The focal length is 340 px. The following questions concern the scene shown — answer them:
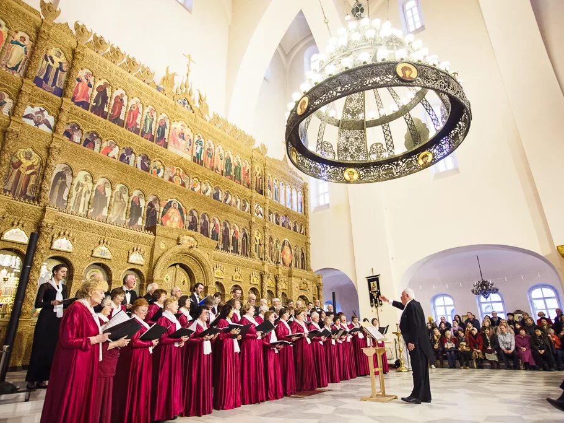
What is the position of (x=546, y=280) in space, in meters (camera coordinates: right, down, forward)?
(13.52, 3.51, 17.32)

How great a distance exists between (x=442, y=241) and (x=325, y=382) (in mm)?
8317

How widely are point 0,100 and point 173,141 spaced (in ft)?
14.4

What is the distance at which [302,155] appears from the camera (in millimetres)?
6623

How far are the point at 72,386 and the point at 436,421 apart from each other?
4.04 m

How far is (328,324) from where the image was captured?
8.37m

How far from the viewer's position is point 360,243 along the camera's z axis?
15.3m

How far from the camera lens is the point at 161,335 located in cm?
399

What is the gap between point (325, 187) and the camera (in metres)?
18.1

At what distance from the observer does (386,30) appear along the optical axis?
5.76 m

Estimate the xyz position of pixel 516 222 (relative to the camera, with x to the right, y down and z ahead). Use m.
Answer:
(8.30, 0.37, 12.02)

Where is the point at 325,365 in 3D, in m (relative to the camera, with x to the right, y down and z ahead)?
(1.00, 3.53, 7.83)

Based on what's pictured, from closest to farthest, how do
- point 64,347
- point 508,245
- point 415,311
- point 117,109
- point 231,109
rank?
1. point 64,347
2. point 415,311
3. point 117,109
4. point 508,245
5. point 231,109

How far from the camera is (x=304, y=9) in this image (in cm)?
1598

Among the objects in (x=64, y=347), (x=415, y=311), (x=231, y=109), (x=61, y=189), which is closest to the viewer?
(x=64, y=347)

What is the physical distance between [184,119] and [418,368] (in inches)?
391

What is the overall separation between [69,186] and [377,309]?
38.5 ft

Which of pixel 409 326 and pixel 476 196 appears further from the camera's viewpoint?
pixel 476 196

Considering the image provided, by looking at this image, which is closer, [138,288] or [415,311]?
[415,311]

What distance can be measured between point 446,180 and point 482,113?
2921mm

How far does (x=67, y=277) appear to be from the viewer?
7.74 metres

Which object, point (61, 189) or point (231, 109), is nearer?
point (61, 189)

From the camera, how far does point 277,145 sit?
18424 millimetres
